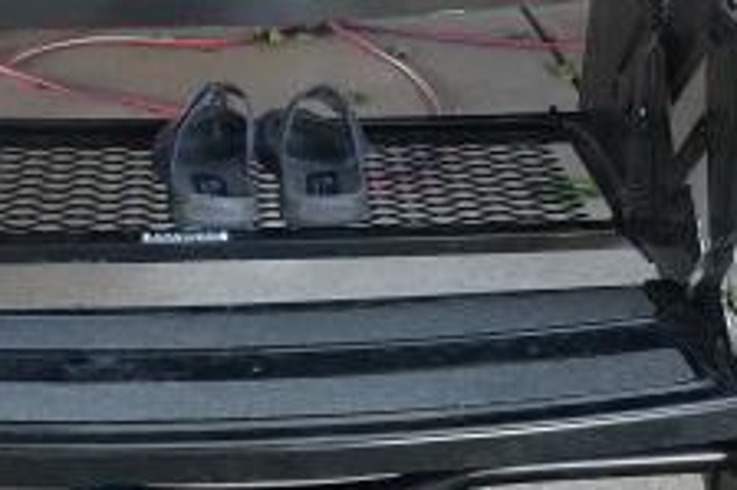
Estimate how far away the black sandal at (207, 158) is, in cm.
251.7
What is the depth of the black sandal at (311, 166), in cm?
254.1
